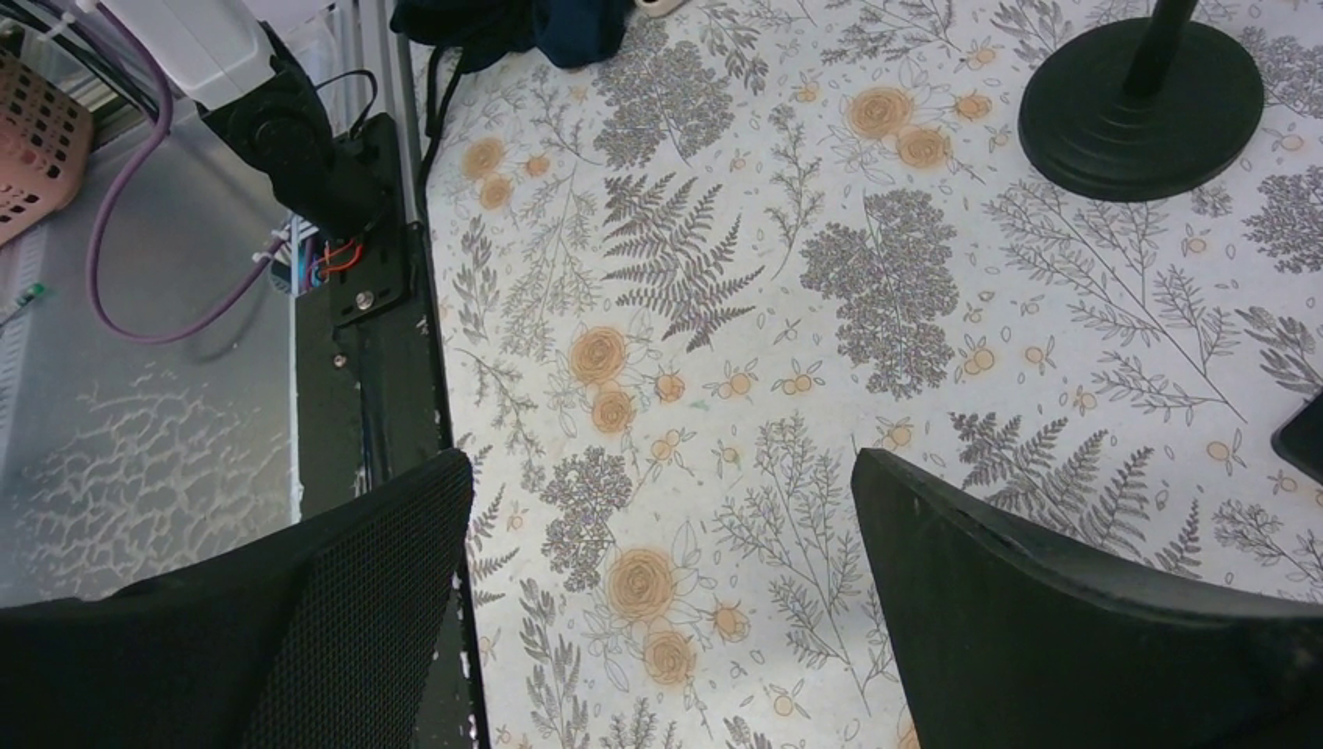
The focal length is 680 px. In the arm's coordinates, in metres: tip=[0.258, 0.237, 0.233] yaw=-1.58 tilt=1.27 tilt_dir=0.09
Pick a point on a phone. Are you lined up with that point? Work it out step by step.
Phone: at (1292, 448)
Spot straight below the gripper: (813, 571)
Gap right in the picture ≈ 0.215 m
Gap up in the picture ≈ 0.043 m
Picture right, in the arm's axes = (cos(yaw), sin(yaw)) = (cos(-1.58), sin(-1.58)) = (-0.009, -1.000)
Picture up, in the arm's axes = (-sin(yaw), cos(yaw)) = (1.000, -0.009)
Move = gap right × picture right + gap up × picture up = 0.215 × (-0.009, -1.000) + 0.043 × (1.000, -0.009) = (0.041, -0.215) m
New position = tip + move = (0.258, 0.237) + (0.041, -0.215) = (0.299, 0.022) m
Distance to move = √(0.041² + (-0.215)²) = 0.219 m
Lined up (within 0.02 m)? 0.219 ≥ 0.02, so no
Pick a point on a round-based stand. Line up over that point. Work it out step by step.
Round-based stand: at (1122, 147)
Spot straight below the gripper: (813, 571)
Gap right in the picture ≈ 0.183 m
Gap up in the picture ≈ 0.209 m
Picture right, in the arm's axes = (cos(yaw), sin(yaw)) = (cos(-1.58), sin(-1.58)) = (-0.009, -1.000)
Picture up, in the arm's axes = (-sin(yaw), cos(yaw)) = (1.000, -0.009)
Move = gap right × picture right + gap up × picture up = 0.183 × (-0.009, -1.000) + 0.209 × (1.000, -0.009) = (0.207, -0.185) m
New position = tip + move = (0.258, 0.237) + (0.207, -0.185) = (0.465, 0.052) m
Distance to move = √(0.207² + (-0.185)²) = 0.278 m
Lined up before moving (within 0.02 m)? 0.278 ≥ 0.02, so no
